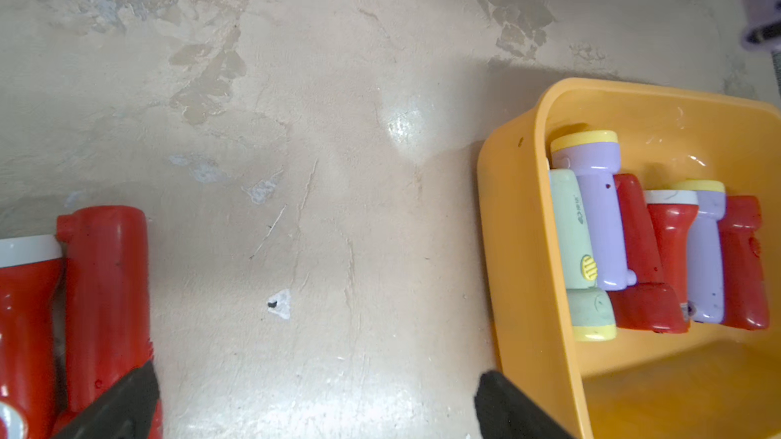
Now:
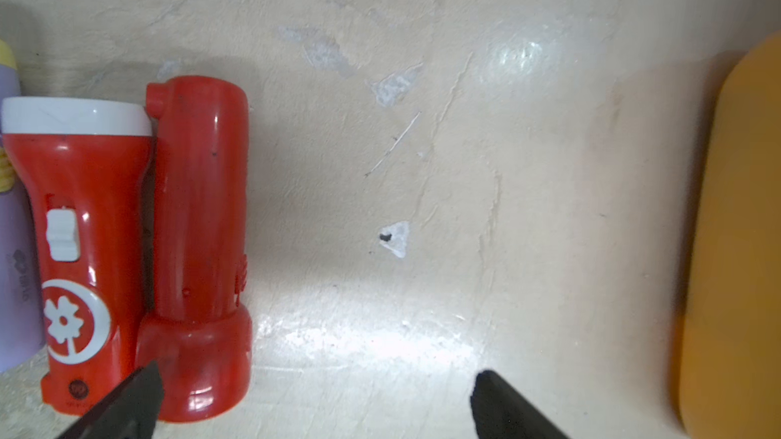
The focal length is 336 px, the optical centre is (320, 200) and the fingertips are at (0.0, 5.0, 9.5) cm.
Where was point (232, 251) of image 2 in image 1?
[139, 341]
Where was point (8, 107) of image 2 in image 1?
out of view
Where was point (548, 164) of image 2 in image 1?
[383, 228]
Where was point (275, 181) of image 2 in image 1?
[175, 275]
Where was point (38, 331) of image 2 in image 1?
out of view
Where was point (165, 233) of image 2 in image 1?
[77, 336]
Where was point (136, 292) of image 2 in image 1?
[48, 396]
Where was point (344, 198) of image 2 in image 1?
[235, 279]
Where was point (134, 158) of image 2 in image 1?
[45, 279]
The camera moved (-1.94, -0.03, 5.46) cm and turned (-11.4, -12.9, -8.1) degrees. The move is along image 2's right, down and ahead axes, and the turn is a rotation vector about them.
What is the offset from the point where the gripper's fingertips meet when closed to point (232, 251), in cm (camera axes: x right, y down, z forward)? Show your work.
Same point in image 1: (139, 341)
Lens distortion: small, but non-square pixels can throw off triangulation
Depth by eye ≈ 13.4 cm
Right of the camera = (x - centre x) * depth / focal length = (232 - 320) * 13.4 / 336 = -3.5 cm
Down from the camera = (y - centre y) * depth / focal length = (251 - 200) * 13.4 / 336 = 2.0 cm
From the fingertips = (right, down, depth) - fingertips = (-3.5, 2.0, 13.4) - (0.0, 5.0, 9.5) = (-3.5, -3.0, 3.9) cm
Is that point where the fingertips would close? no
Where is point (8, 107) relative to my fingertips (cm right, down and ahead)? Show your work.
Same point in image 1: out of view, so can't triangulate
Depth by eye ≈ 11.0 cm
Right of the camera = (x - centre x) * depth / focal length = (8 - 320) * 11.0 / 336 = -10.2 cm
Down from the camera = (y - centre y) * depth / focal length = (107 - 200) * 11.0 / 336 = -3.0 cm
From the fingertips = (right, down, depth) - fingertips = (-10.2, -3.0, 11.0) - (0.0, 5.0, 9.5) = (-10.2, -8.0, 1.5) cm
Is that point where the fingertips would close? no
